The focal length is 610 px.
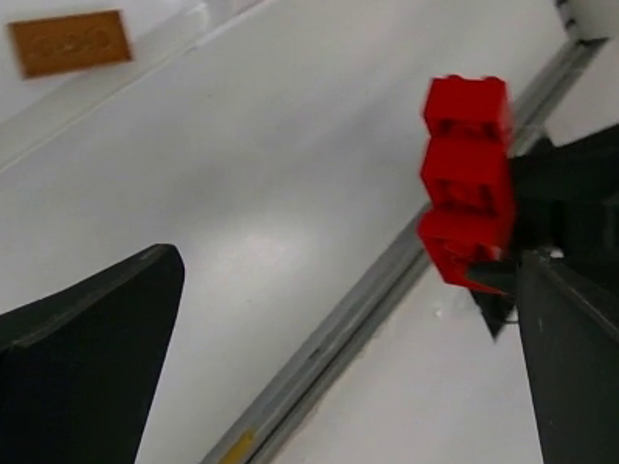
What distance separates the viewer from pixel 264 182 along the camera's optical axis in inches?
18.12

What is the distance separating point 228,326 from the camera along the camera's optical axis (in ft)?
1.483

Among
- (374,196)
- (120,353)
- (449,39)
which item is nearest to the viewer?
(120,353)

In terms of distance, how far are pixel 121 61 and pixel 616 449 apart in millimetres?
358

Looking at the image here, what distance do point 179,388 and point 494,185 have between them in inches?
11.16

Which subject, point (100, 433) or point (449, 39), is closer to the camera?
point (100, 433)

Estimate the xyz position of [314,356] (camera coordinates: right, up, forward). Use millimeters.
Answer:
(5, -99, 499)

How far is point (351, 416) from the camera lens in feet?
1.691

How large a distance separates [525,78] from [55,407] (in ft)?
2.090

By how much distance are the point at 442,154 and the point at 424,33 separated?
1.109 ft

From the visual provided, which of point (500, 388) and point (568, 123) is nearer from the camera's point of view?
point (500, 388)

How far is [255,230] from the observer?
45.8 cm

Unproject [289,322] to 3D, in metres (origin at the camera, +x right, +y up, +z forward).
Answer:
(-0.015, -0.069, 0.481)

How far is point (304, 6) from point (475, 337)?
1.163 feet

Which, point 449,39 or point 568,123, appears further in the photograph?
point 568,123

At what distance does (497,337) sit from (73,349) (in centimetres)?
58.0

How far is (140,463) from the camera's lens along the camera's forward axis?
42.1 centimetres

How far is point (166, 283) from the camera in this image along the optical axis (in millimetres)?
145

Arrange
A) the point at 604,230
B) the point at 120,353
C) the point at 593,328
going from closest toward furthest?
the point at 593,328 < the point at 120,353 < the point at 604,230

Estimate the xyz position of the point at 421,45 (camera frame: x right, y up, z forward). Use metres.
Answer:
(0.103, 0.171, 0.544)

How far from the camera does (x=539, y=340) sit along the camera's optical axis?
0.125 meters

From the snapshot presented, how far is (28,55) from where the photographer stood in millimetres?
352

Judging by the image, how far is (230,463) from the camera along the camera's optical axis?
0.462m
